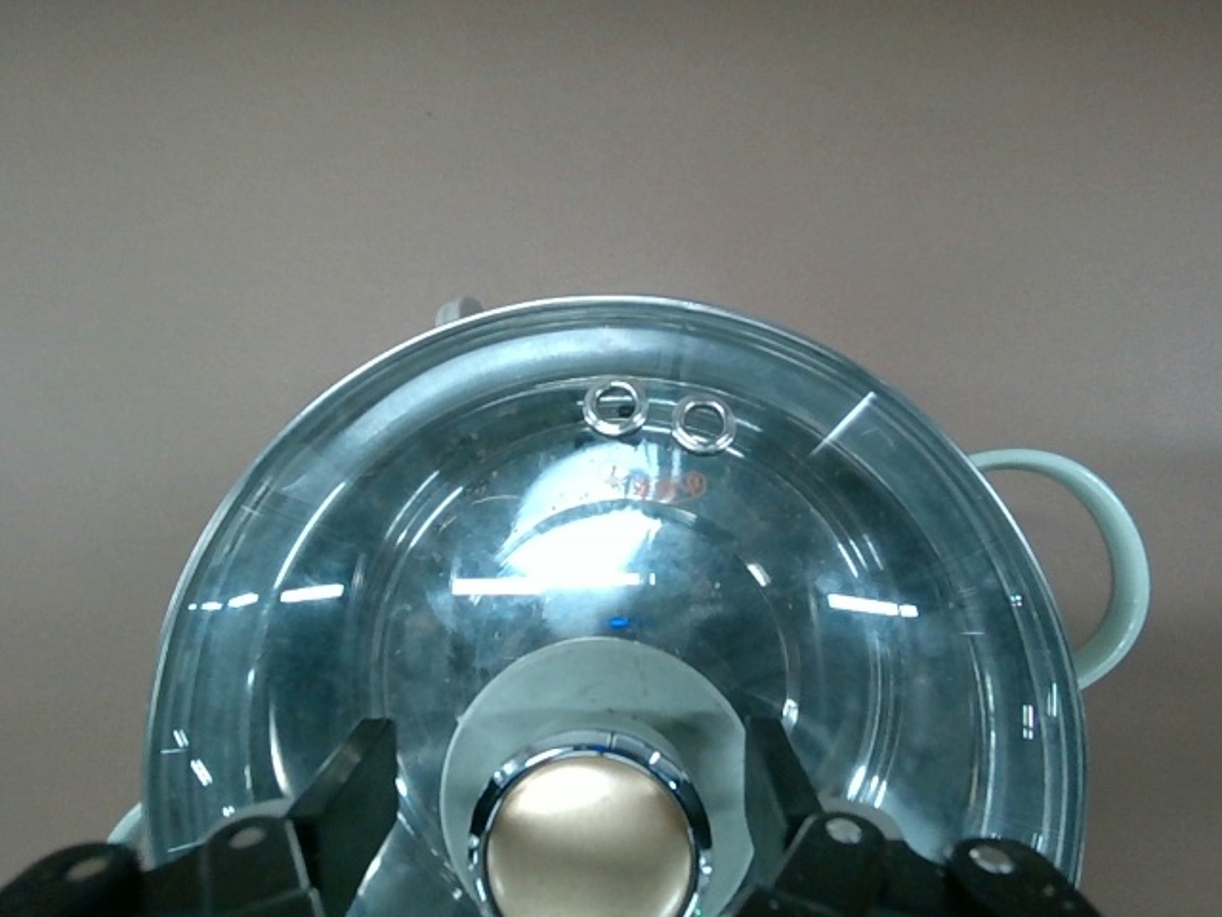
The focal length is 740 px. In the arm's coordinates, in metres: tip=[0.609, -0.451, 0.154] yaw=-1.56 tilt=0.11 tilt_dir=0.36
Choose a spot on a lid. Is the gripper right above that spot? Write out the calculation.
Lid: pixel (631, 554)
Spot straight below the gripper: (570, 746)
Offset right in the picture ≈ 0.012 m
Offset up in the picture ≈ 0.037 m
Picture right, in the arm's axes = (cos(yaw), sin(yaw)) = (cos(-1.56), sin(-1.56)) = (0.011, -1.000)
Picture up, in the arm's axes = (-sin(yaw), cos(yaw)) = (1.000, 0.011)
Move = offset right × picture right + offset up × picture up = 0.012 × (0.011, -1.000) + 0.037 × (1.000, 0.011) = (0.037, -0.012) m
Goal = tip + move = (0.609, -0.451) + (0.037, -0.012) = (0.646, -0.463) m
Length of the move = √(0.037² + (-0.012)²) = 0.039 m
Lined up (within 0.02 m)? 0.039 ≥ 0.02, so no
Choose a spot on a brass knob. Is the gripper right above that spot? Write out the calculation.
Brass knob: pixel (587, 835)
Spot straight below the gripper: (570, 746)
Offset right in the picture ≈ 0.006 m
Offset up in the picture ≈ -0.006 m
Picture right, in the arm's axes = (cos(yaw), sin(yaw)) = (cos(-1.56), sin(-1.56)) = (0.011, -1.000)
Picture up, in the arm's axes = (-sin(yaw), cos(yaw)) = (1.000, 0.011)
Move = offset right × picture right + offset up × picture up = 0.006 × (0.011, -1.000) + (-0.006) × (1.000, 0.011) = (-0.006, -0.006) m
Goal = tip + move = (0.609, -0.451) + (-0.006, -0.006) = (0.603, -0.457) m
Length of the move = √((-0.006)² + (-0.006)²) = 0.008 m
Lined up (within 0.02 m)? 0.008 < 0.02, so yes
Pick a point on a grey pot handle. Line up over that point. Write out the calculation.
Grey pot handle: pixel (1125, 575)
Spot straight below the gripper: (570, 746)
Offset right in the picture ≈ 0.152 m
Offset up in the picture ≈ 0.029 m
Picture right, in the arm's axes = (cos(yaw), sin(yaw)) = (cos(-1.56), sin(-1.56)) = (0.011, -1.000)
Picture up, in the arm's axes = (-sin(yaw), cos(yaw)) = (1.000, 0.011)
Move = offset right × picture right + offset up × picture up = 0.152 × (0.011, -1.000) + 0.029 × (1.000, 0.011) = (0.031, -0.152) m
Goal = tip + move = (0.609, -0.451) + (0.031, -0.152) = (0.640, -0.603) m
Length of the move = √(0.031² + (-0.152)²) = 0.155 m
Lined up before the move (within 0.02 m)? 0.155 ≥ 0.02, so no
